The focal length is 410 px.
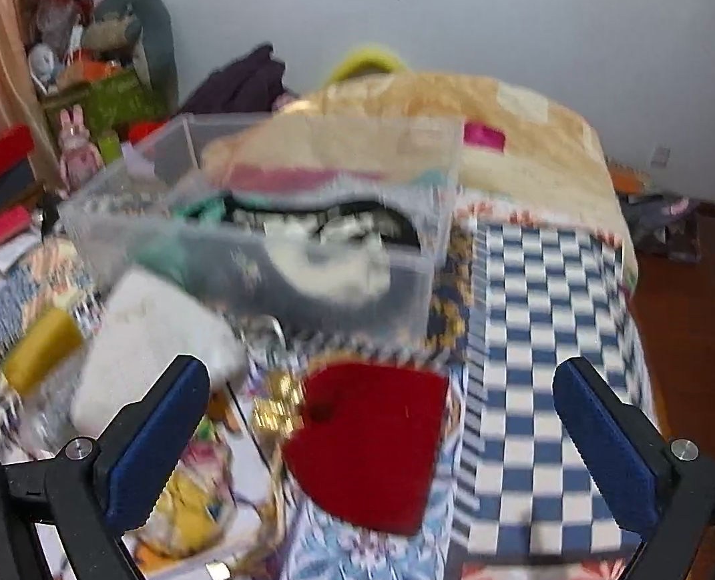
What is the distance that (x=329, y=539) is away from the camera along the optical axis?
0.156 metres

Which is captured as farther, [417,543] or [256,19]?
[256,19]

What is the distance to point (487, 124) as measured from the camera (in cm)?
71.8

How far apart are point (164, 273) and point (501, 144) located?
0.650 meters

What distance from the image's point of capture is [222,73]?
0.936m

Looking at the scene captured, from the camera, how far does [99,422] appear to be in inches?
5.90

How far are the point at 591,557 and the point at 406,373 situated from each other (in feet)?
0.419

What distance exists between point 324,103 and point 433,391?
2.571ft

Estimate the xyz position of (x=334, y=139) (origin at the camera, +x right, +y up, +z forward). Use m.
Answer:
(-0.019, 0.119, 0.313)

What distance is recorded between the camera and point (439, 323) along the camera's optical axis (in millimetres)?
244

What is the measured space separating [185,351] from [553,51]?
160.1cm

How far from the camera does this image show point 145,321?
0.204 metres

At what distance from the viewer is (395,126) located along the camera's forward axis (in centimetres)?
29.2

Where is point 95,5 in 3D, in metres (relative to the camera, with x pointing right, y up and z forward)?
(-1.324, 1.337, 1.345)

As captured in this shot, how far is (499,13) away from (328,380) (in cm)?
153.1

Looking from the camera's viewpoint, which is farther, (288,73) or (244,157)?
(288,73)

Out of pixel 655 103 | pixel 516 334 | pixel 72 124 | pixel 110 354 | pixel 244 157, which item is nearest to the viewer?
pixel 110 354

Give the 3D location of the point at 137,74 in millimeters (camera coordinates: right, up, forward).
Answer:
(-964, 892, 1409)

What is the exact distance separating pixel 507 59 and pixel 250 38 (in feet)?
3.422

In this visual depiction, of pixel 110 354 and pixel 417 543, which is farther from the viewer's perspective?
pixel 110 354

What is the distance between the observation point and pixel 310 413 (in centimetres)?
17.8

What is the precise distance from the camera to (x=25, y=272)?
0.310 meters

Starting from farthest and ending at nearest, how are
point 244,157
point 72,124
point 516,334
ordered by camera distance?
point 72,124
point 244,157
point 516,334
